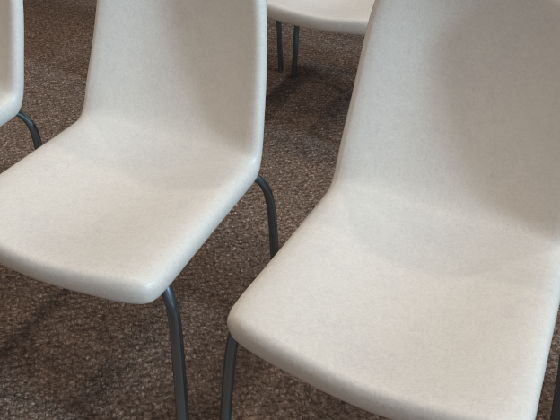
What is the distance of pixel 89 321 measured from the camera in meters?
1.90

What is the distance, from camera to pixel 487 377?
45.4 inches

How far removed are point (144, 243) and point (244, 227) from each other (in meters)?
0.84

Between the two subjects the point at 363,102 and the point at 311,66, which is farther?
the point at 311,66

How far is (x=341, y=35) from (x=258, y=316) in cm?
228

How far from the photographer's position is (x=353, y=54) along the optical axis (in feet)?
10.3

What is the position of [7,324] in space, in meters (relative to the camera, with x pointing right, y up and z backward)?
(-0.63, -0.26, -1.88)

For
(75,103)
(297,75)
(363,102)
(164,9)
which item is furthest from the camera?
(297,75)

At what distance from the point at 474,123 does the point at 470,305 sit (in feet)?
1.09

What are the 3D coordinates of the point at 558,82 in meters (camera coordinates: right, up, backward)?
(0.46, 0.21, -1.30)

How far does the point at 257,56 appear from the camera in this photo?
1.51 metres

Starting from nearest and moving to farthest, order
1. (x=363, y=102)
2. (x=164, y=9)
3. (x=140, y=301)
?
(x=140, y=301)
(x=363, y=102)
(x=164, y=9)

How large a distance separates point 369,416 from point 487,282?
0.50 meters

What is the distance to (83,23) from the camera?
3.36 m

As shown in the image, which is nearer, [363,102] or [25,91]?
[363,102]

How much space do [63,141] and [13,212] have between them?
241 mm

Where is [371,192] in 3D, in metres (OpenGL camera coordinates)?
(0.17, 0.03, -1.50)

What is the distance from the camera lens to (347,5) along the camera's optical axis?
7.74 ft

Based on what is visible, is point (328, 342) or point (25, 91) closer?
point (328, 342)

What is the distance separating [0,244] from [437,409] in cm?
76

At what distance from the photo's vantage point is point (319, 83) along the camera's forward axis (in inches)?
115

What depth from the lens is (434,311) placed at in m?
1.28

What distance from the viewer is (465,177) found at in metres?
1.46
